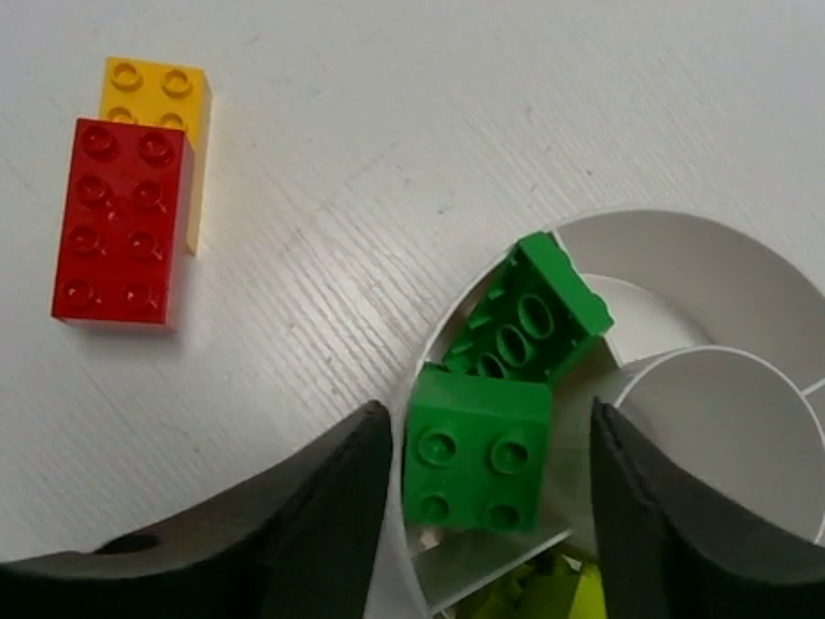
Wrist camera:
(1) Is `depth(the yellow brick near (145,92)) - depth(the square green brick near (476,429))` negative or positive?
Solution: Positive.
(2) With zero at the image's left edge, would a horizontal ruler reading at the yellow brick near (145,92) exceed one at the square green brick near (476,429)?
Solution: No.
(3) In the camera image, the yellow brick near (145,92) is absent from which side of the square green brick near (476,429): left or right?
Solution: Right.
